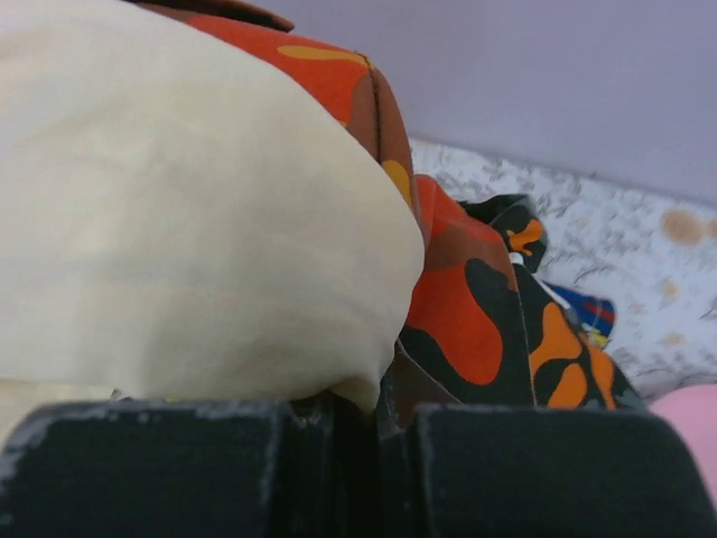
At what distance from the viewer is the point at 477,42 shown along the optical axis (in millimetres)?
311

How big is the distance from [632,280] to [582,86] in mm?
176

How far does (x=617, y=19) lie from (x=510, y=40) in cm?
6.5

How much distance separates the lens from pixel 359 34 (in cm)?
32.8

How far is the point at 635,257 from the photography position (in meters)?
0.395

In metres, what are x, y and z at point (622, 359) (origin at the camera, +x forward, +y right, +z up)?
(0.364, 0.217, -0.071)

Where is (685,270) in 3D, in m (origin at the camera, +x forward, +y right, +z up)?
(0.394, 0.292, 0.003)

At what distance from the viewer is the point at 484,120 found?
15.18 inches

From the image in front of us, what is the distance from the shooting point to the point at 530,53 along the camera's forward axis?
31.0 centimetres

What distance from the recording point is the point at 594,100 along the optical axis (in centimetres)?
33.7

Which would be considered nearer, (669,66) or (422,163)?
(669,66)

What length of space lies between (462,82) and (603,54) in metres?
0.100

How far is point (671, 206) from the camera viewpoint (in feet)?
1.363

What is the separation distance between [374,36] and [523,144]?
0.169 metres

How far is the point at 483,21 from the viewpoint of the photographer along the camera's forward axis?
295mm

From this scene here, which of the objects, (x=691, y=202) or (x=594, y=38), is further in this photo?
(x=691, y=202)

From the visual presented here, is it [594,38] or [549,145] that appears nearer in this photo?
[594,38]

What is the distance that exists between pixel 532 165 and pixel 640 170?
0.095 metres

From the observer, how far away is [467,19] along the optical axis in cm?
29.6

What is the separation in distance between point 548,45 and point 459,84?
0.238 feet

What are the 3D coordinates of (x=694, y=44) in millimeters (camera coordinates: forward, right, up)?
(277, 211, 146)
